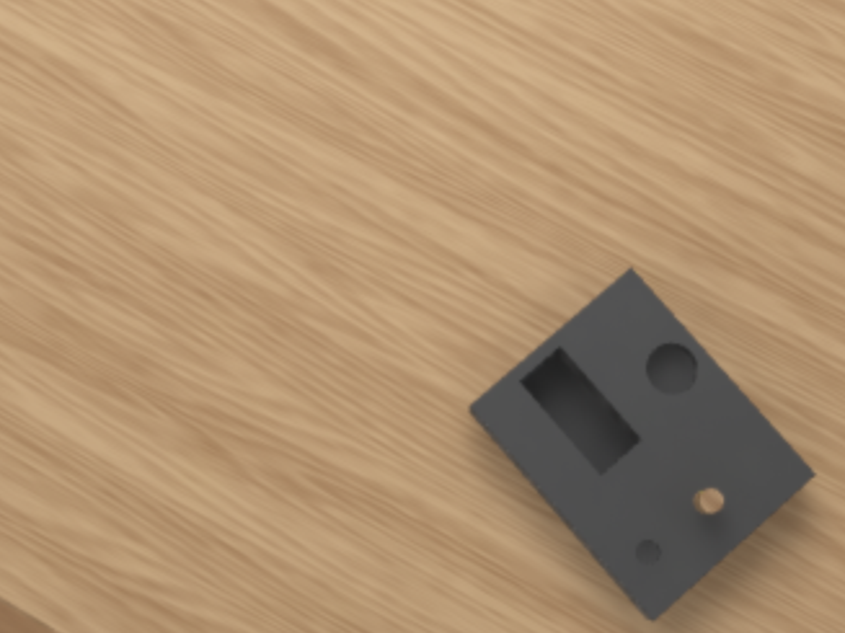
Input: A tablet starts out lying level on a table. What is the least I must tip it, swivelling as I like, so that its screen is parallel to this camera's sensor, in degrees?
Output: 9
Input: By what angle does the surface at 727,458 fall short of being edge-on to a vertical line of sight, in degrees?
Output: 90
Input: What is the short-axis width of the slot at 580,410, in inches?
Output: 0.9
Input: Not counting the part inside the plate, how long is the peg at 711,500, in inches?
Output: 0.6
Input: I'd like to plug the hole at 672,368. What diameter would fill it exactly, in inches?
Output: 0.9
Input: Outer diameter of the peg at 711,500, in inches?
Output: 0.4
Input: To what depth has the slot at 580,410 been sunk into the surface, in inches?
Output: 0.9
